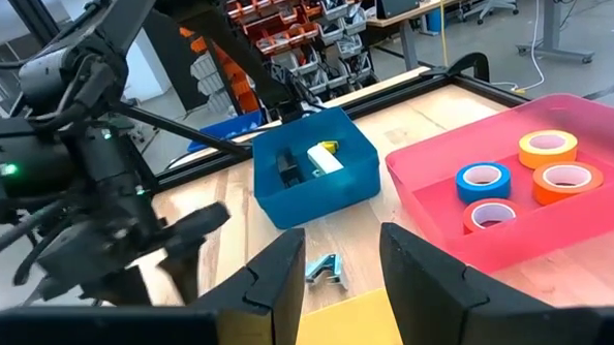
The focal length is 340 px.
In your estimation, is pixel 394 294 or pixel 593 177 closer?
pixel 394 294

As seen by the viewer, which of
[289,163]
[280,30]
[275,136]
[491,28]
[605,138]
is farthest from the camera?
[491,28]

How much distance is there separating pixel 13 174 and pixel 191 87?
14.134 ft

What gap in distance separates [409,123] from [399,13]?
69.56 inches

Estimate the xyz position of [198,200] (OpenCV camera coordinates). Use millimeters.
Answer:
(-215, 57, 664)

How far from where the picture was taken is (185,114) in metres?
4.488

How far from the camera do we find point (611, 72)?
2.173m

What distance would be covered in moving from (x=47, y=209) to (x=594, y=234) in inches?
19.39

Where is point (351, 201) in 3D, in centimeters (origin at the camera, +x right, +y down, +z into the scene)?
(6.6, 4.3, 48.8)

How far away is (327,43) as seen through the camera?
2232mm

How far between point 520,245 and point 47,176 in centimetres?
40.8

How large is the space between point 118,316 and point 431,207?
17.19 inches

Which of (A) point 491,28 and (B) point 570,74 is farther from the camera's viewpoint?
(A) point 491,28

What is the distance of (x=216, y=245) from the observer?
516 millimetres

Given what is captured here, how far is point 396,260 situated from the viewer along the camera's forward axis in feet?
0.289

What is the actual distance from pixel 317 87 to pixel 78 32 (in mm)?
2014

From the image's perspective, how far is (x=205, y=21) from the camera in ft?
1.647

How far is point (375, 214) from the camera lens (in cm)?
45.6

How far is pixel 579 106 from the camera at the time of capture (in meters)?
0.418

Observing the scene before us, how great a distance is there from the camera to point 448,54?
3.540 m

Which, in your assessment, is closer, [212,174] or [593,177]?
[593,177]

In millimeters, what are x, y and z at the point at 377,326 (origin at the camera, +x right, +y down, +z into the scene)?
(60, 132, 280)

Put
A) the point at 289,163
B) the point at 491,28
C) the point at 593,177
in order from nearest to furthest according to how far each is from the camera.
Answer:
the point at 593,177
the point at 289,163
the point at 491,28
